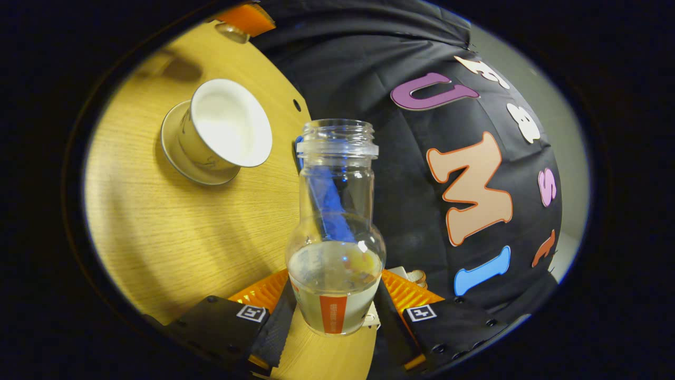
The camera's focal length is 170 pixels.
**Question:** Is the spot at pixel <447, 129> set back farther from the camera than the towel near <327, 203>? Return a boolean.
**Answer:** True

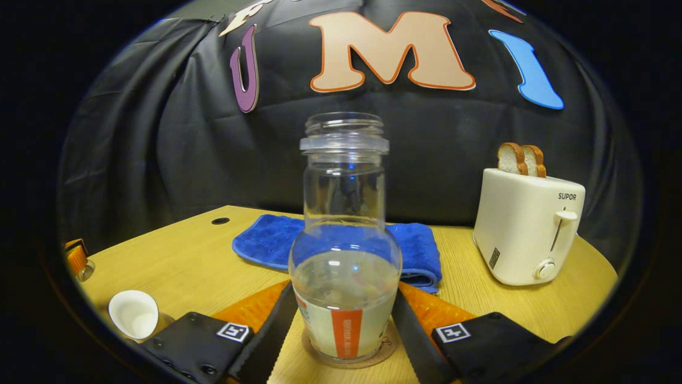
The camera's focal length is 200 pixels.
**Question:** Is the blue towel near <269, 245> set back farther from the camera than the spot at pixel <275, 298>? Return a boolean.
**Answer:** True

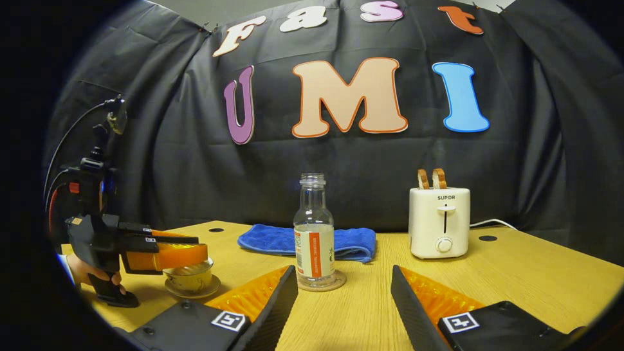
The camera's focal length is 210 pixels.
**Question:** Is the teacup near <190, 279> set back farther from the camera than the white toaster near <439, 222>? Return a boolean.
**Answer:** False

